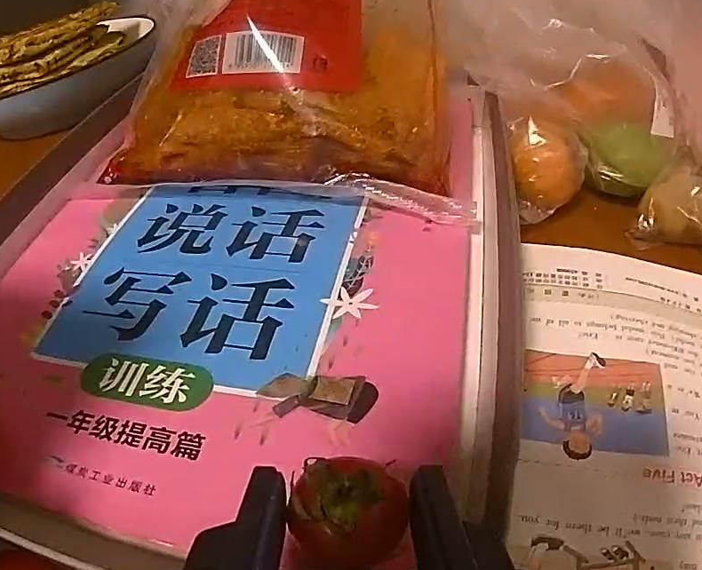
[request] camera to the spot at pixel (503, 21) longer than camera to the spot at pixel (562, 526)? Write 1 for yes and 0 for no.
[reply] 1
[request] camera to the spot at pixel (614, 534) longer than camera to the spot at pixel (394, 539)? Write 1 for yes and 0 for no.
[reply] 1
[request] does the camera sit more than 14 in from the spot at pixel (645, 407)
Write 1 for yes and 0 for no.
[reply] 0
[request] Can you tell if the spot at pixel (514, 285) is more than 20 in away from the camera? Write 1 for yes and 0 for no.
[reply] 0
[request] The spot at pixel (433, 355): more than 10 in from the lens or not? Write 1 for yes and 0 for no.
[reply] 0
